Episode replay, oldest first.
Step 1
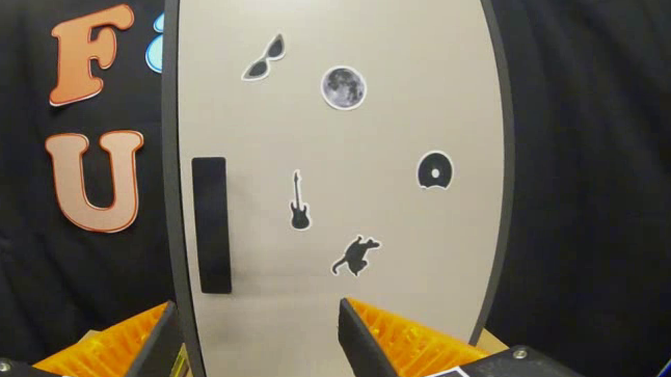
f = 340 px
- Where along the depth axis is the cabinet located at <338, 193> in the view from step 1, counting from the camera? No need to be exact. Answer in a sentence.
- The scene depth at the cabinet located at <338, 193> in the view from step 1 is 0.32 m.
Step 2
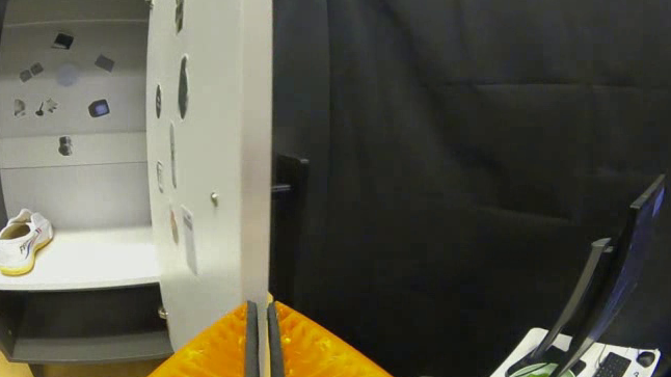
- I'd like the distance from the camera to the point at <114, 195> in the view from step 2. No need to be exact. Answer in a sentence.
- The camera is separated from the point at <114, 195> in the view from step 2 by 0.61 m.
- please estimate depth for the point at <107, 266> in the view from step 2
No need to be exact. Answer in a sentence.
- The point at <107, 266> in the view from step 2 appears at a camera distance of 0.43 m.
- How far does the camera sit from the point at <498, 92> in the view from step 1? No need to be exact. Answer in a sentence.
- The distance from the camera to the point at <498, 92> in the view from step 1 is 0.34 m.
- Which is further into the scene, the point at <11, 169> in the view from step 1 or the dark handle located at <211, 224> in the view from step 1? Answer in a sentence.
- Between the point at <11, 169> in the view from step 1 and the dark handle located at <211, 224> in the view from step 1, the greater distance from the camera belongs to the point at <11, 169> in the view from step 1.
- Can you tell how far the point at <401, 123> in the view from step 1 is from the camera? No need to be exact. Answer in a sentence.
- The depth of the point at <401, 123> in the view from step 1 is 0.33 m.
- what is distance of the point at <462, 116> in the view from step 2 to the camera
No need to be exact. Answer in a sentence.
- The scene depth at the point at <462, 116> in the view from step 2 is 0.84 m.
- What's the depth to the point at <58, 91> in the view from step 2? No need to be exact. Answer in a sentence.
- Looking through the camera, the point at <58, 91> in the view from step 2 is about 0.50 m away.
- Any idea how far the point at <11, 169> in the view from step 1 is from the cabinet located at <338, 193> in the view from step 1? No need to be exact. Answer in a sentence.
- Going straight from the point at <11, 169> in the view from step 1 to the cabinet located at <338, 193> in the view from step 1 covers 1.02 m.
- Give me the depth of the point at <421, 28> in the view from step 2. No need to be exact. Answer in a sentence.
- The camera is separated from the point at <421, 28> in the view from step 2 by 0.87 m.
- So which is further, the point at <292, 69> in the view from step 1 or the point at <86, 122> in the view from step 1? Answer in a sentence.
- Of the two, the point at <292, 69> in the view from step 1 and the point at <86, 122> in the view from step 1, the farther is the point at <86, 122> in the view from step 1.
